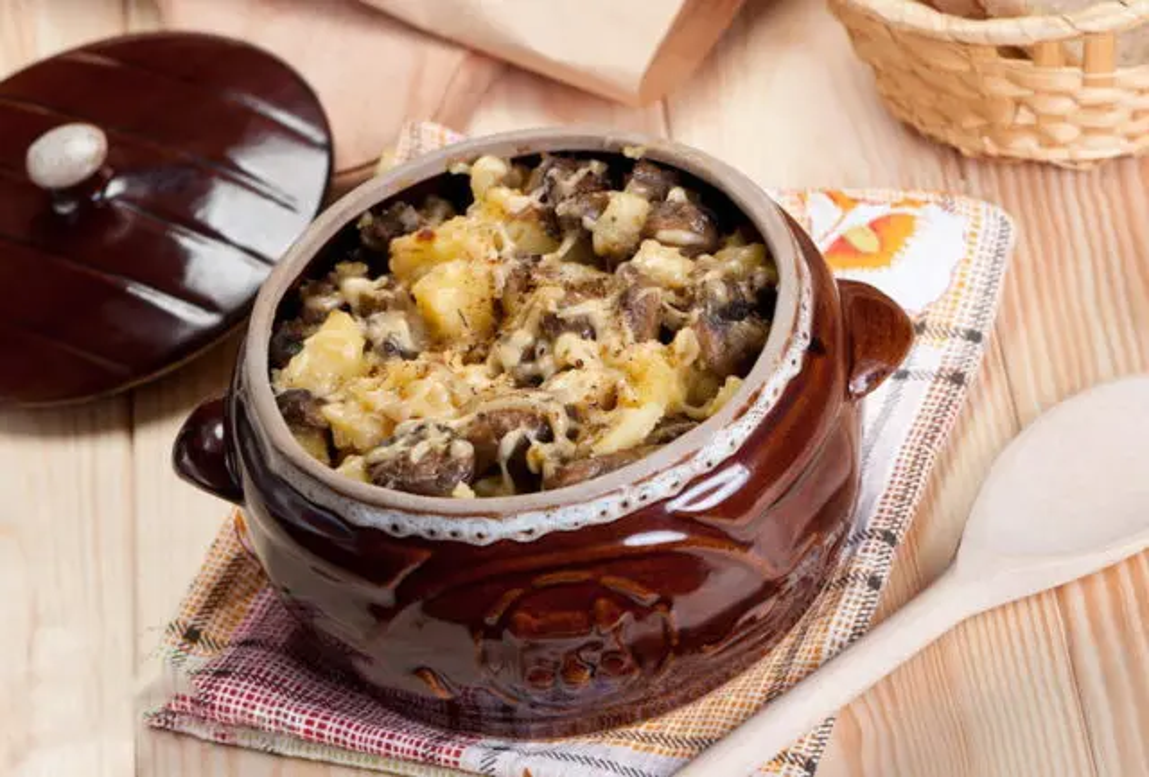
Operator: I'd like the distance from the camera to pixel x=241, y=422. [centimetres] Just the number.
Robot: 59.5
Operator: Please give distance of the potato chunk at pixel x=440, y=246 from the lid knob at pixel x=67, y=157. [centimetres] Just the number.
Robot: 16.4
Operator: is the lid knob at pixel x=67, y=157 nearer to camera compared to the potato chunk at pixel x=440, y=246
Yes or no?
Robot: no
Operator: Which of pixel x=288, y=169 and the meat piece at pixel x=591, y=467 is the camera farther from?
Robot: pixel x=288, y=169
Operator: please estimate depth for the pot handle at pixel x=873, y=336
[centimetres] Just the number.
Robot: 60.7
